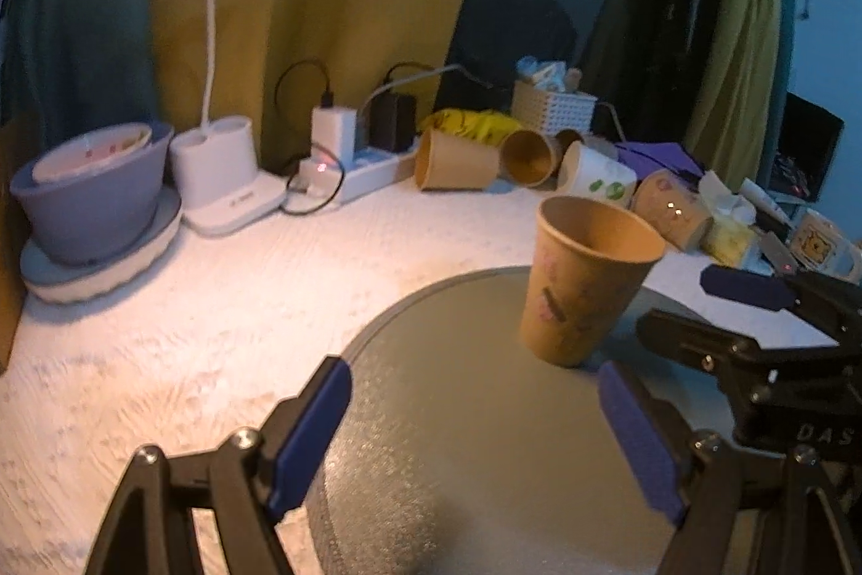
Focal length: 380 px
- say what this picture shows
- A robot gripper's open jaws face a brown paper cup standing on a round dark mat, with more cups and assorted items along the back of a white table.
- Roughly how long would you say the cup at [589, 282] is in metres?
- I'd say 0.101 m.
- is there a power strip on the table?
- Yes, a white one near the back.
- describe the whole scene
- A white tabletop holds a round grey-green mat with a brown paper cup upright on it, and black gripper fingers with blue pads reach in from the bottom and right. Along the back are a bluish-grey pot on a saucer, chargers and cables, several tipped-over paper cups and a small white basket. Dark and yellowish curtains hang behind the table.
